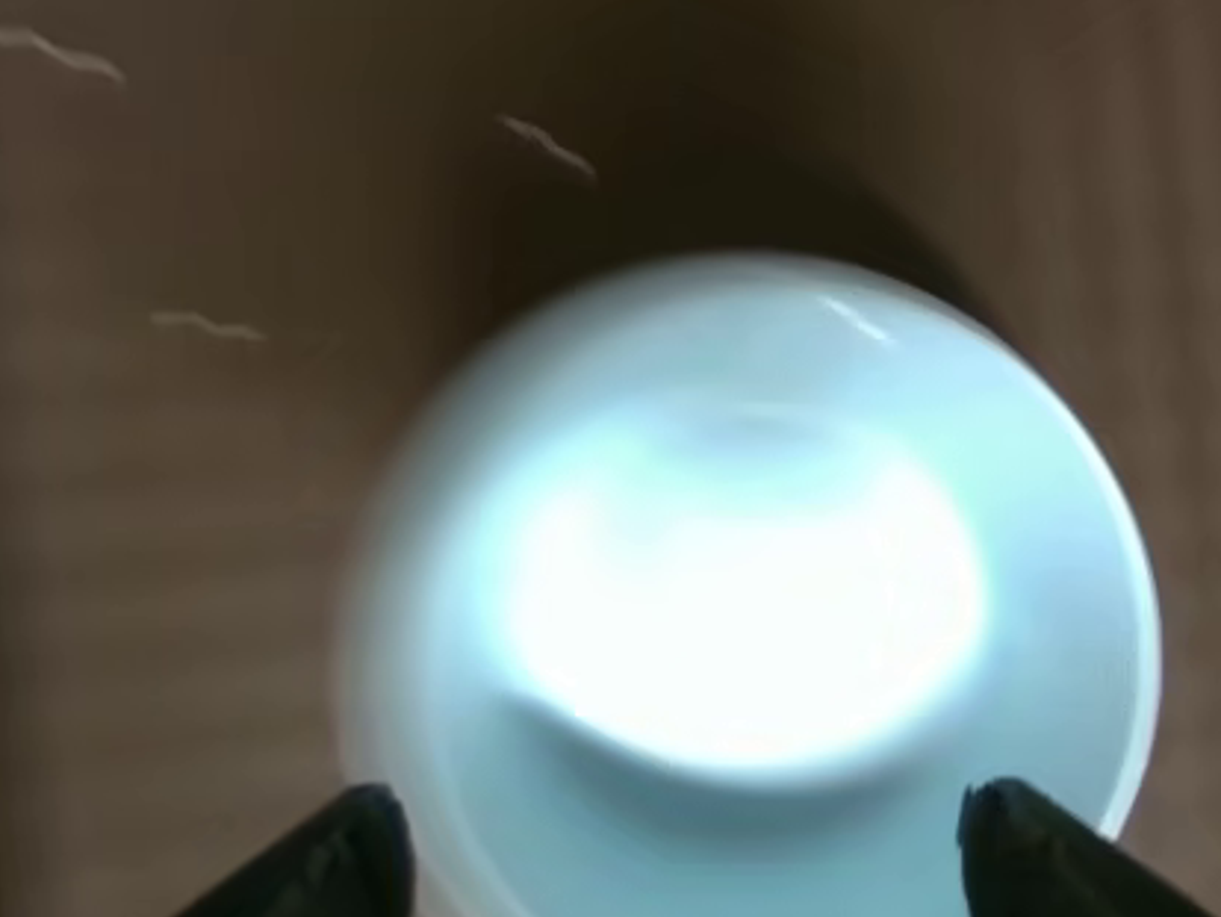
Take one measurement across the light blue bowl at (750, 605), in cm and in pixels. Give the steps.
True size: about 16.8 cm
Edges: (343, 638), (1157, 638)
Size in pixels = 1157 - 343 = 814 px
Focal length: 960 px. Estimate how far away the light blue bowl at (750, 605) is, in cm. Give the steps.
Depth = focal length * true size / size in pixels = 960 * 16.8 / 814 = 19.8 cm
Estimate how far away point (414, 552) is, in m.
0.20
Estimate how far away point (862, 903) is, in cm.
18.6
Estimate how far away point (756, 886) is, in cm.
19.1
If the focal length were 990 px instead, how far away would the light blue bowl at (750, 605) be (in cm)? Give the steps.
Depth = focal length * true size / size in pixels = 990 * 16.8 / 814 = 20.4 cm
